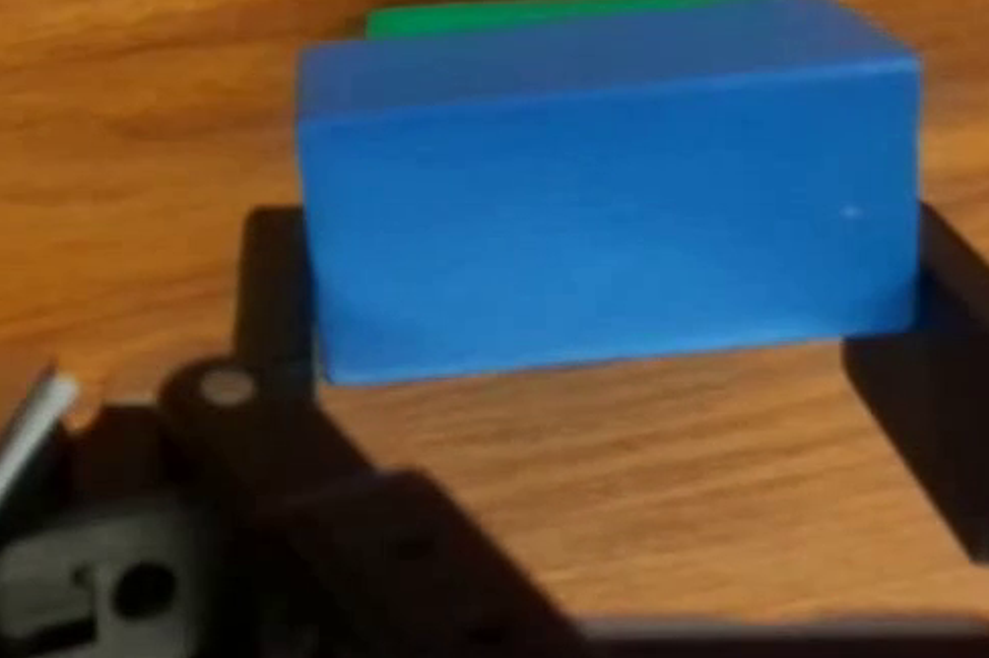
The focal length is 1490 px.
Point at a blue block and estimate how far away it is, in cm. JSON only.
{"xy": [608, 185], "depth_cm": 15.7}
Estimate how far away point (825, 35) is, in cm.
16.4
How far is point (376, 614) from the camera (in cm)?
8.8
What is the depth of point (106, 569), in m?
0.114
